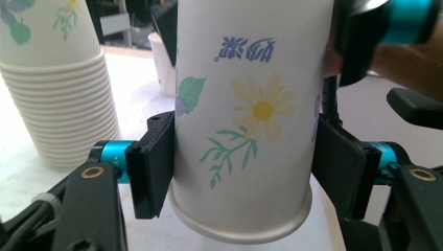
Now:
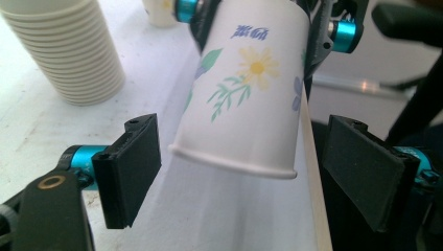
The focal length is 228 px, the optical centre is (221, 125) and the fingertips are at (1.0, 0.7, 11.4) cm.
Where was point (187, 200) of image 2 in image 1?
out of view
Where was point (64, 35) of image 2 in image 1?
[58, 90]
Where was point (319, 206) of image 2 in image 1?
out of view
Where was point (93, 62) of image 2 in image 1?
[87, 122]
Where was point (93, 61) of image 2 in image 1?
[87, 121]
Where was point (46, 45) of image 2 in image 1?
[36, 100]
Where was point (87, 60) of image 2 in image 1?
[80, 119]
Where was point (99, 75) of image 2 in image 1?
[91, 137]
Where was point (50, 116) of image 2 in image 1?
[20, 181]
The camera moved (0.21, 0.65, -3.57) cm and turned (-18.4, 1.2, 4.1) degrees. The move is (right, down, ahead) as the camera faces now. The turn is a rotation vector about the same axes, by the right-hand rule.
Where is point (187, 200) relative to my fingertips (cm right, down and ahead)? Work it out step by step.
Match in image 1: out of view, so can't triangulate
Estimated depth: about 18.2 cm
Right of the camera = (x - centre x) * depth / focal length = (187 - 221) * 18.2 / 228 = -2.7 cm
Down from the camera = (y - centre y) * depth / focal length = (200 - 125) * 18.2 / 228 = 6.0 cm
Offset = (right, down, depth) - fingertips = (-2.7, 6.0, 18.2) - (1.0, 0.7, 11.4) = (-3.7, 5.3, 6.8) cm
Between the fingers? no
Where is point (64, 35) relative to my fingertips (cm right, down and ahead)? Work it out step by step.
Match in image 1: (58, 90)
Lens distortion: small
Corrected for the turn = (58, 90) rotated by (18.4, -1.2, -4.1) degrees = (28, 21)
Disparity in x = 28 - 64 = -36 px
Pixels from centre = 28 - 221 = -193 px
Depth = (focal length * move right - pixels from centre * move ahead) / disparity = (228 * 0.21 - (-193) * (-3.57)) / (-36) = (47.88 - 689.01) / (-36) = -641.13 / (-36) = 17.8 cm
Right of the camera: about -12.5 cm
Down from the camera: about -7.2 cm
Offset = (right, down, depth) - fingertips = (-12.5, -7.2, 17.8) - (1.0, 0.7, 11.4) = (-13.5, -7.9, 6.4) cm
Between the fingers? no
